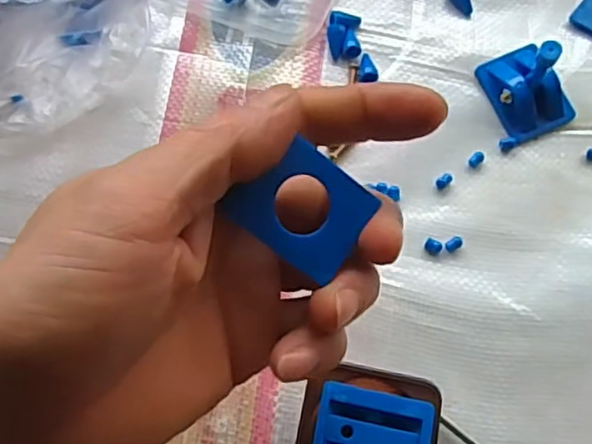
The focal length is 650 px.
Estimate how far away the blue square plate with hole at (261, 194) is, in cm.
19.3
